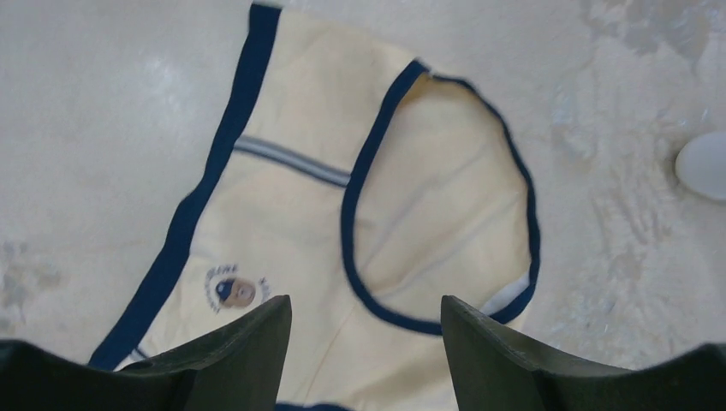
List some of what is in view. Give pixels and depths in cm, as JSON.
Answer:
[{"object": "underwear", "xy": [291, 240], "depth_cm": 21.1}, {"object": "small round emblem", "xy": [233, 289], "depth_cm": 21.4}]

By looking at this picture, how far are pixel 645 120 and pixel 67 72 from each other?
0.317m

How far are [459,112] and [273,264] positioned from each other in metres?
0.135

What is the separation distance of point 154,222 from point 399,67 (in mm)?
161

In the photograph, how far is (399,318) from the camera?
0.726 feet

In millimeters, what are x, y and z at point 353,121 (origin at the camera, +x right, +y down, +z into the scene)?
(-9, -49, 203)

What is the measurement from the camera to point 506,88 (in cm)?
20.2

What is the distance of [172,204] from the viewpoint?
0.206 m

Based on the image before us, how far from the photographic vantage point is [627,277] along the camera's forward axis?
0.726 ft

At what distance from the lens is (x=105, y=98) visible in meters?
0.197

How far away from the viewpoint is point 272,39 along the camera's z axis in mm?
195

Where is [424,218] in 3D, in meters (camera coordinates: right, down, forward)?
(0.031, 0.005, 0.212)

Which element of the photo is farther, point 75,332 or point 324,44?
point 75,332

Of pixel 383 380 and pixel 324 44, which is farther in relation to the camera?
pixel 383 380

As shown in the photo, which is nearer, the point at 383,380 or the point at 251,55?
the point at 251,55

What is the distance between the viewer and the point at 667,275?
0.222 metres

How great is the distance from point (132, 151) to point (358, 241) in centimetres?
13.4

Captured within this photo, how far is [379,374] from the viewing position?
227 millimetres
